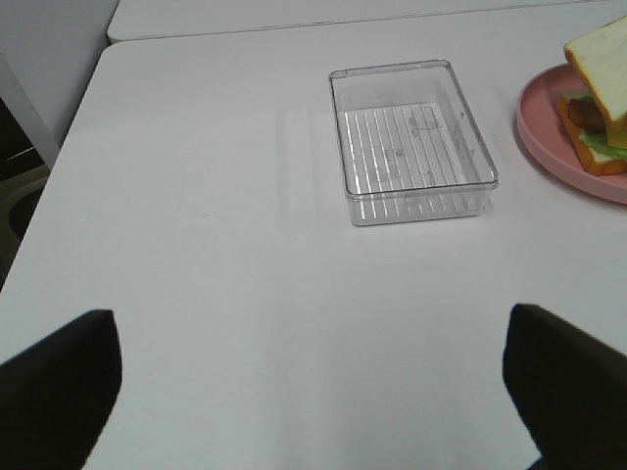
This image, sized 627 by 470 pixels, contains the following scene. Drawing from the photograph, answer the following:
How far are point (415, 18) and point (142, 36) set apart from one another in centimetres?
39.1

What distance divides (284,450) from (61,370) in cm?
27.4

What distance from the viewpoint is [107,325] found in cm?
11.3

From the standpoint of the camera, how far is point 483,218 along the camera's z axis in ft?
1.482

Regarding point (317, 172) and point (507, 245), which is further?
point (317, 172)

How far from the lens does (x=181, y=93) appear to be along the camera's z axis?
1.989 feet

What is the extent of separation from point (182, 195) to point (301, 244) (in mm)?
139

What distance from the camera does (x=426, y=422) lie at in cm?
33.9

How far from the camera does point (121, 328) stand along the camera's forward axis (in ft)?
1.315

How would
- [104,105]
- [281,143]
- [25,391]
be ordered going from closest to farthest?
1. [25,391]
2. [281,143]
3. [104,105]

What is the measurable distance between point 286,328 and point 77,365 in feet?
0.980

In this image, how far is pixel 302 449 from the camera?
33.2 cm

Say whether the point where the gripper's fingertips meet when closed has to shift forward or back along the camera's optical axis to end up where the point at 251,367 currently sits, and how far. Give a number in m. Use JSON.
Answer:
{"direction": "forward", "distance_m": 0.251}

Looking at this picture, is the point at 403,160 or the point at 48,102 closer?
the point at 403,160

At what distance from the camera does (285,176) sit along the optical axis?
0.503 metres

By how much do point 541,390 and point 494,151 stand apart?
43.8 cm

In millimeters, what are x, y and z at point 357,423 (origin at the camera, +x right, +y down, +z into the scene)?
(32, 147, 341)

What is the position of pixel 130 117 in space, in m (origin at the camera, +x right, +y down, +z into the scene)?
(-0.216, -0.116, 0.582)

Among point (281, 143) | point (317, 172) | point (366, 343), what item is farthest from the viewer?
point (281, 143)

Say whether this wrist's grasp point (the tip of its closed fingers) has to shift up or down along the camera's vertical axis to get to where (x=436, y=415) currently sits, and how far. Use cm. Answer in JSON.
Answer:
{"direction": "down", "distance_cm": 11.0}

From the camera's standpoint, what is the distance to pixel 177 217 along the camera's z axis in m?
0.475

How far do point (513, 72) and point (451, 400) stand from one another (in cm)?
41.6

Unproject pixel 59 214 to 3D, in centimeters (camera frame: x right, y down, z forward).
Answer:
(-25.2, 0.1, 48.7)

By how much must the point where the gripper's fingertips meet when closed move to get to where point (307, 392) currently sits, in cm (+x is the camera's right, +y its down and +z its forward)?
(-0.3, 10.0, 23.7)

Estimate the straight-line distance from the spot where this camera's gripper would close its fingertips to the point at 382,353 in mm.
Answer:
269

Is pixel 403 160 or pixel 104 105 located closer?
pixel 403 160

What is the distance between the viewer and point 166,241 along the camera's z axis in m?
0.457
